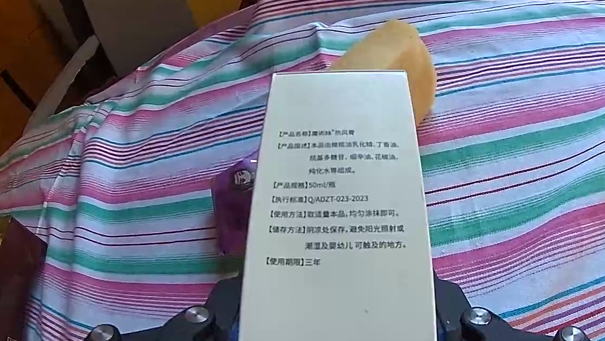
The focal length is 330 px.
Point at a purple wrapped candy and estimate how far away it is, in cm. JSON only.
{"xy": [233, 201], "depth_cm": 17.5}
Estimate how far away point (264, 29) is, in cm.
31.7
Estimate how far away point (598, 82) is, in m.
0.18
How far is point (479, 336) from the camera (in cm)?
7.1
